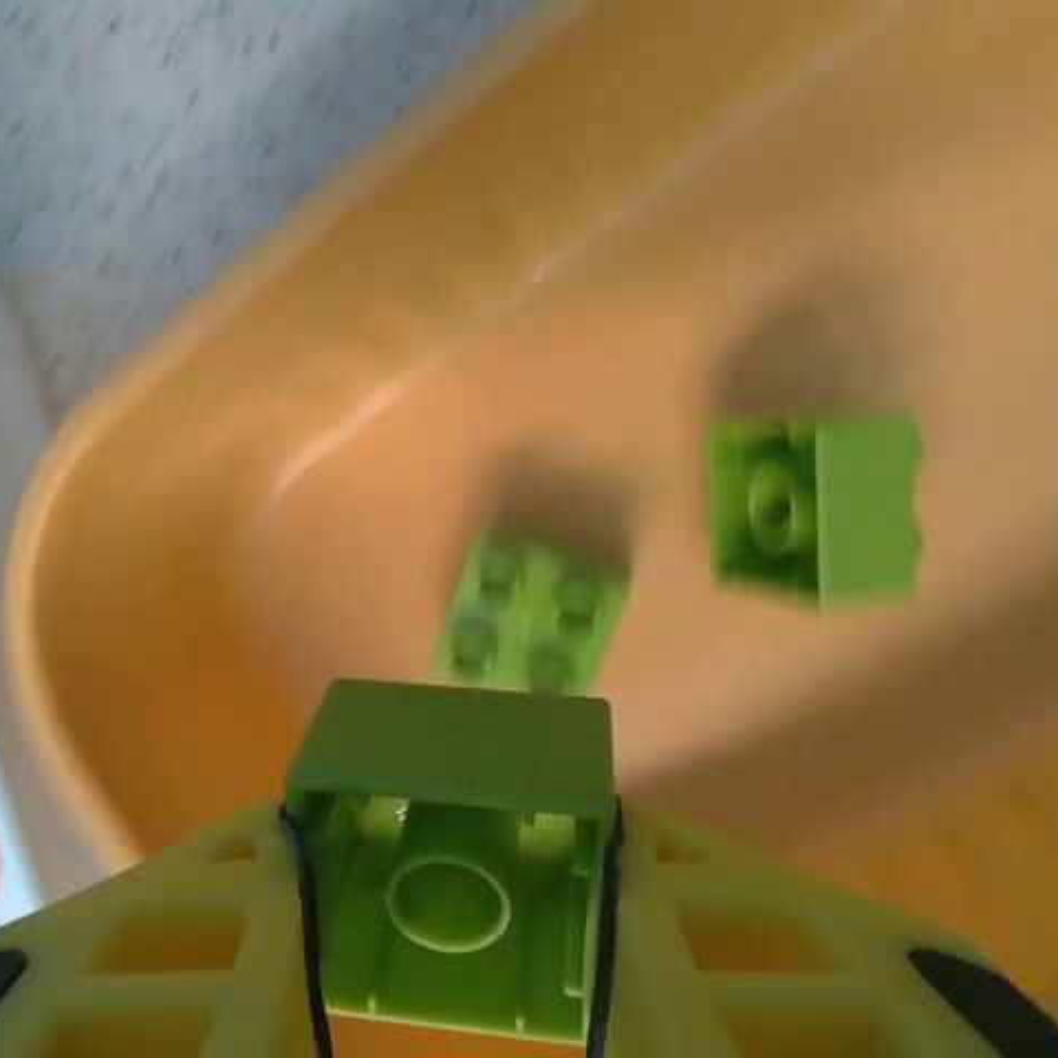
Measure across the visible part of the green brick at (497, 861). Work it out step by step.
Physical span: about 2.7 cm
Edges: (309, 839), (600, 873)
Span in the image = sqrt((600 - 309)^2 + (873 - 839)^2) = 293 px
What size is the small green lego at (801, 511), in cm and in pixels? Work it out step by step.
Physical span: about 3.5 cm
Edges: (710, 511), (913, 511)
Span in the image = 913 - 710 = 203 px
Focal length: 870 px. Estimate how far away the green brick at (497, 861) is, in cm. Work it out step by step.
Depth = focal length * physical span / span in the image = 870 * 2.7 / 293 = 8.0 cm
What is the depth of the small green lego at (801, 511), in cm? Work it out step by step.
Depth = focal length * physical span / span in the image = 870 * 3.5 / 203 = 15.0 cm
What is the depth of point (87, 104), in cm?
19.7
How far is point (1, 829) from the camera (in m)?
0.147
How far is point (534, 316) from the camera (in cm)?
17.7
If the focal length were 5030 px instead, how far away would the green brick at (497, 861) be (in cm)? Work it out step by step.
Depth = focal length * physical span / span in the image = 5030 * 2.7 / 293 = 46.4 cm
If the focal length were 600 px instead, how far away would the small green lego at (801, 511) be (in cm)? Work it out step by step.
Depth = focal length * physical span / span in the image = 600 * 3.5 / 203 = 10.3 cm
